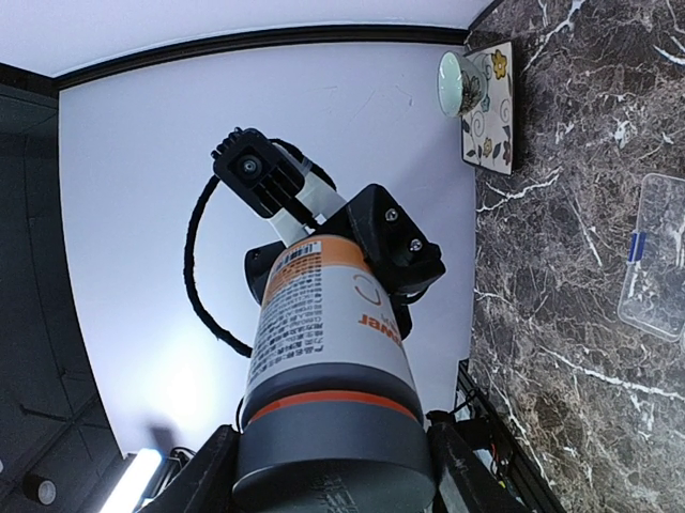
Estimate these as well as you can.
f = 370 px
range to point (466, 148)	66 centimetres
point (442, 361) → point (292, 358) length	79 centimetres
point (442, 361) distance from lens	80 centimetres
point (226, 359) depth estimate	79 centimetres
camera range to point (317, 324)	10 centimetres
point (20, 148) camera distance	204 centimetres
